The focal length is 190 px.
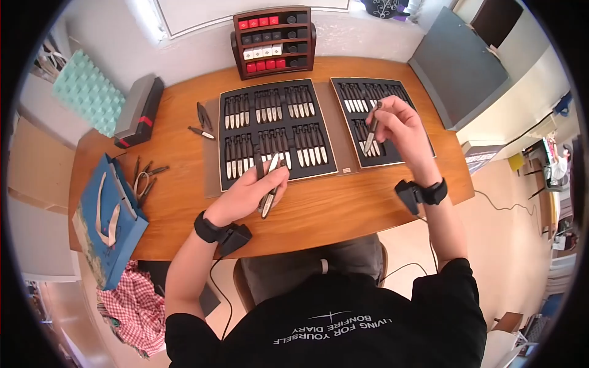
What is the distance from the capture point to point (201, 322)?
0.795ft

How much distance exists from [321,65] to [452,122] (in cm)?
43.1

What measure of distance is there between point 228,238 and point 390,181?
337mm

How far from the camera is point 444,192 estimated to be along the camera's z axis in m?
0.241

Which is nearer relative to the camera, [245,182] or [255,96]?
[245,182]

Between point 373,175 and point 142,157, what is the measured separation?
0.562 meters

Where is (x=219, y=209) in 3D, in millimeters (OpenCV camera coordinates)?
(-112, 38, 256)

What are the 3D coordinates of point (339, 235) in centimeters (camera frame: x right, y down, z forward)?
(8.1, 9.7, 33.7)

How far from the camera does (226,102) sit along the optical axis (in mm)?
387

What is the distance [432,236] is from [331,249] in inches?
11.02

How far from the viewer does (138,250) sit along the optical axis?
0.317 metres

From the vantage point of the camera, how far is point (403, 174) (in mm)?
380

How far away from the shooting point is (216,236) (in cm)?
27.7

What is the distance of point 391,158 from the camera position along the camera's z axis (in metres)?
0.372

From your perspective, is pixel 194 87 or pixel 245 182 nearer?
pixel 245 182

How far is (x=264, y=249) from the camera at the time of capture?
0.326m

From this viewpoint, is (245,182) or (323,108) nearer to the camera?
(245,182)

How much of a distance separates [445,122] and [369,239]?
16.96 inches

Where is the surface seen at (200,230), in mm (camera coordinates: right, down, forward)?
(-149, 75, 261)

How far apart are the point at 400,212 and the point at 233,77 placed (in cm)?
53.4

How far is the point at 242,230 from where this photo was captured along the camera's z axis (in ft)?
0.957
